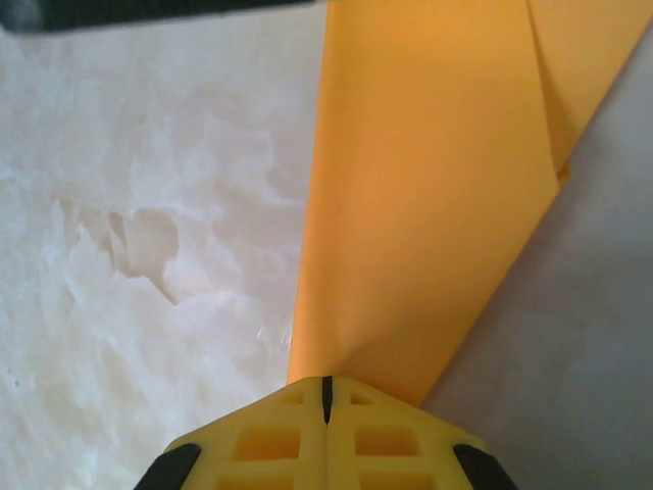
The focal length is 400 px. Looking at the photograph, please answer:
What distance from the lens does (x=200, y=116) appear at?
4.60 inches

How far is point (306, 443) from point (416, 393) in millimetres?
29

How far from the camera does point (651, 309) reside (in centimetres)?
6.4

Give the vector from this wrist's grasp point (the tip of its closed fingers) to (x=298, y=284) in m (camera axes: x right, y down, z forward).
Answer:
(-0.008, -0.027, 0.006)

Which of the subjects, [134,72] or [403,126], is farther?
[134,72]

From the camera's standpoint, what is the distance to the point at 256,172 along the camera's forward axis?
0.107m

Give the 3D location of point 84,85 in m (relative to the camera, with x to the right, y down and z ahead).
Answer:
(-0.092, -0.062, 0.150)

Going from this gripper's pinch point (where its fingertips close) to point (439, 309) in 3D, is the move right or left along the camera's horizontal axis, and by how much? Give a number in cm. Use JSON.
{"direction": "right", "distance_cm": 2.1}

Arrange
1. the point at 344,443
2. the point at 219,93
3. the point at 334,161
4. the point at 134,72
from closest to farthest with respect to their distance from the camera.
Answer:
the point at 344,443 → the point at 334,161 → the point at 219,93 → the point at 134,72

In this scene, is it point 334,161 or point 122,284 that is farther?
point 122,284

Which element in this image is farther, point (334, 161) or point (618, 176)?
point (334, 161)

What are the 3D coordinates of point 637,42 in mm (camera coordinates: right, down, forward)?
(49, -33, 63)

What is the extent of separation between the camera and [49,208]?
0.555 feet

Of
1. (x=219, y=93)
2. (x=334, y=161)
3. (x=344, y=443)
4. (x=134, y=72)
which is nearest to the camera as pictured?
(x=344, y=443)

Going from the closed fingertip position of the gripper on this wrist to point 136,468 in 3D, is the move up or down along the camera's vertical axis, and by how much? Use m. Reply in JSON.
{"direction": "down", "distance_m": 0.045}

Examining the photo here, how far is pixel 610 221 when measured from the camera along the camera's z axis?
66 mm

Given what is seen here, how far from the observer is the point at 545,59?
0.067 meters

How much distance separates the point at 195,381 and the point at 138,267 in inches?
1.73

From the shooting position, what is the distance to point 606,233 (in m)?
0.066

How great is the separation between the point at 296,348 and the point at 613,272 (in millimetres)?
68

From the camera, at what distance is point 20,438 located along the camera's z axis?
0.650 feet

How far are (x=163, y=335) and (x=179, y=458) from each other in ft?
0.255

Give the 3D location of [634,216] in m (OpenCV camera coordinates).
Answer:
(0.050, -0.005, 0.064)

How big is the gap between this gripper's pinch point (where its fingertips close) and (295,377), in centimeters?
1.2

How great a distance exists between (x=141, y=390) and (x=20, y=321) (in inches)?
3.82

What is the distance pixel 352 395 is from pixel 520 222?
4.6 centimetres

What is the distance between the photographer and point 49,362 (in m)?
0.177
